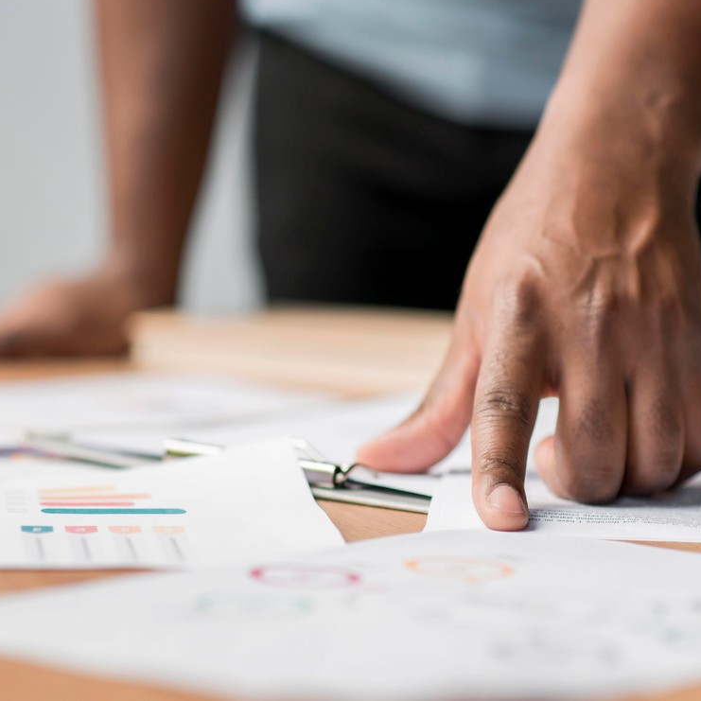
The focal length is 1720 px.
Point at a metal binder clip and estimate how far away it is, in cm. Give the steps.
Position in the image: (326, 477)
Edge pixels: (166, 438), (429, 503)
Size in pixels = √((429 - 166)² + (503 - 438)²) = 271 px
Physical size ≈ 10.0 cm
Distance = focal length · physical size / size in pixels = 1720 · 10.0 / 271 = 63.5 cm
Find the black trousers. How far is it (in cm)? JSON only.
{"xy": [447, 179], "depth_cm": 124.9}
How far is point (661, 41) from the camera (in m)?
0.721
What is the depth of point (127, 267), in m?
1.362
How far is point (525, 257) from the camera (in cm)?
65.6
